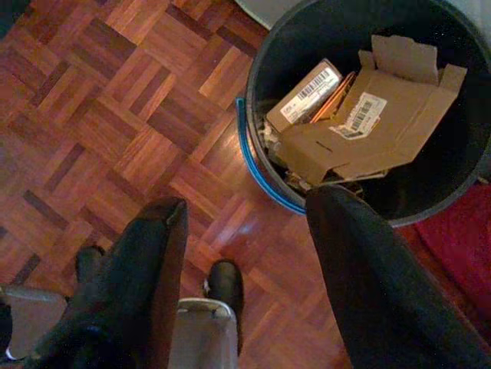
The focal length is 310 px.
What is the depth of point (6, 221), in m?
0.703
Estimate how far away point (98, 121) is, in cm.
68.8
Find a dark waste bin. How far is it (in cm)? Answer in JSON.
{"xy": [389, 17], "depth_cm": 40.4}
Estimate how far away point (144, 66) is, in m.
0.684
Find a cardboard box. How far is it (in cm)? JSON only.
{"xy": [400, 98], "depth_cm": 41.5}
